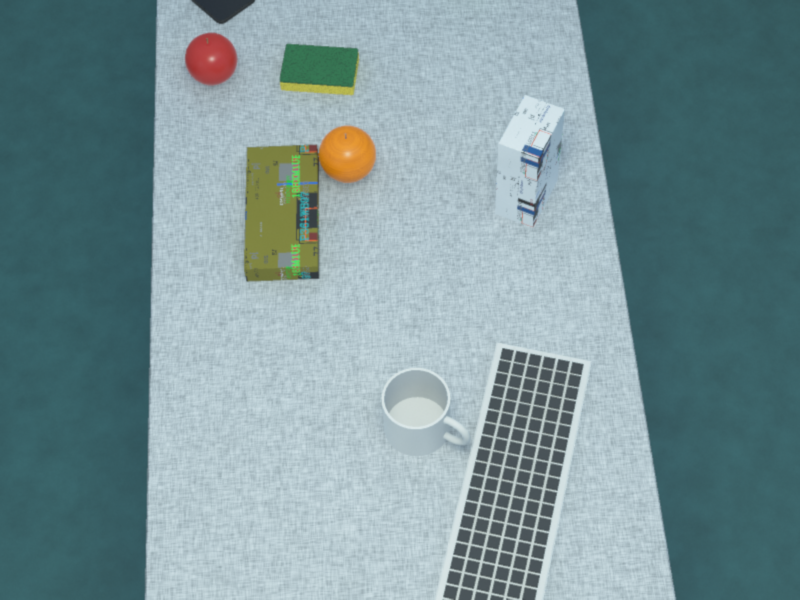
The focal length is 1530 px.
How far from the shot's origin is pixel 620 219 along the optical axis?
314.9 centimetres

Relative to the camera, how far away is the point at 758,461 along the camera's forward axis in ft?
9.396

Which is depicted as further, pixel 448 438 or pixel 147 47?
pixel 147 47

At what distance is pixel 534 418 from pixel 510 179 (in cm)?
33.5

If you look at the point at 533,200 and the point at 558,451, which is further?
the point at 533,200

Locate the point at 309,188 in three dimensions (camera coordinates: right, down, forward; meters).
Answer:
(-0.129, -0.159, 2.175)

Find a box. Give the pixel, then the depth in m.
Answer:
[282,213], 2.154 m

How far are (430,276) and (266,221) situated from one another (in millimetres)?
243

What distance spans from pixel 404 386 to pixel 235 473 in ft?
0.811

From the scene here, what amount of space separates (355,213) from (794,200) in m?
1.311

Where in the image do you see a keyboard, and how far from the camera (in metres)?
(515, 477), 1.960 metres

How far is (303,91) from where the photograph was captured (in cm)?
230.4

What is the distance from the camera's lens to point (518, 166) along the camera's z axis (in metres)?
2.063

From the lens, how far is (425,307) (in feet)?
6.920

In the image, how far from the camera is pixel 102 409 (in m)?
2.957

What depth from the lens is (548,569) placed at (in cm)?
189.7

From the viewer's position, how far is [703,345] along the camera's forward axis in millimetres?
2993

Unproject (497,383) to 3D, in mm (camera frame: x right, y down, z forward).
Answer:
(129, 111, 2028)

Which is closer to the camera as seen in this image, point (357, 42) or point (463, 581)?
point (463, 581)
